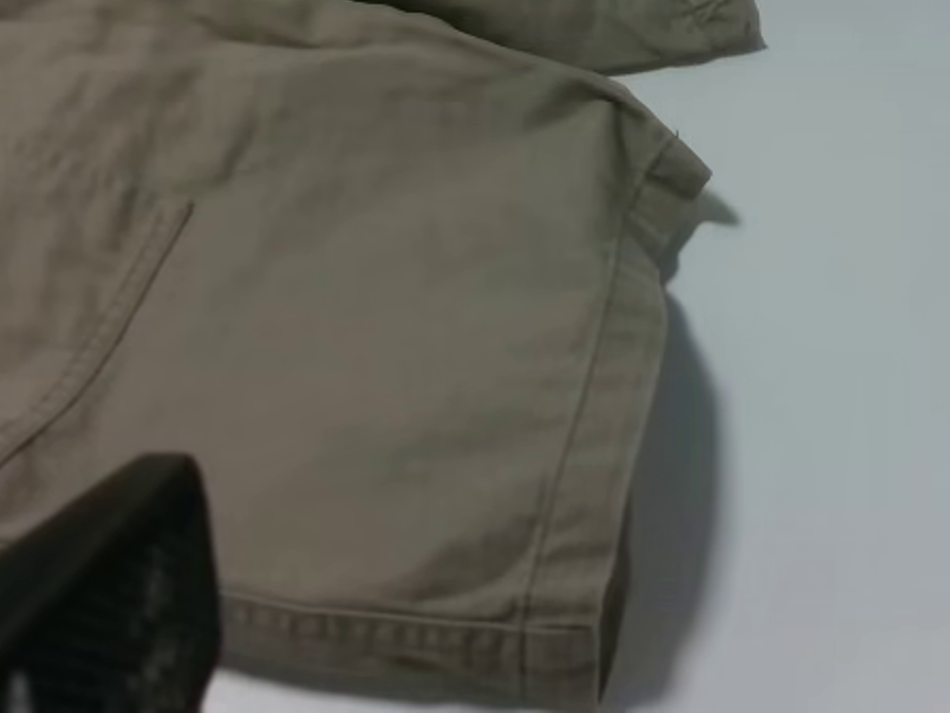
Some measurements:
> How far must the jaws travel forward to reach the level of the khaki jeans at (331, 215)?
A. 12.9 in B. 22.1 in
A
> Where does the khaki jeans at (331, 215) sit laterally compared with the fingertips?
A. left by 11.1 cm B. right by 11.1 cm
A
